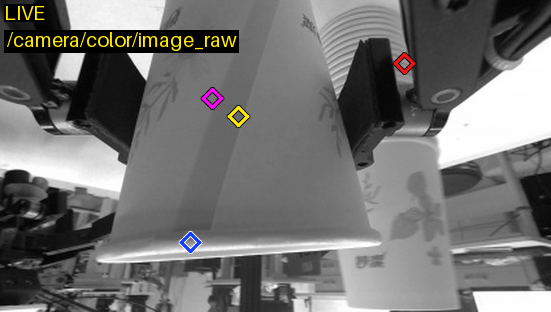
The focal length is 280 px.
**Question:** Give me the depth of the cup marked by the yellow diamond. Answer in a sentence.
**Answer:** The cup marked by the yellow diamond sits 6.1 cm from the camera.

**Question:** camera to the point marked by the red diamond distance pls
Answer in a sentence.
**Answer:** The camera sees the point marked by the red diamond at a depth of 16.9 cm.

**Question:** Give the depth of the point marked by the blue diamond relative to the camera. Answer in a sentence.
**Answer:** The distance between the camera and the point marked by the blue diamond comes out to 4.9 cm.

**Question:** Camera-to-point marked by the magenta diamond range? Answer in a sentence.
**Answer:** The range from the camera to the point marked by the magenta diamond is 6.2 cm.

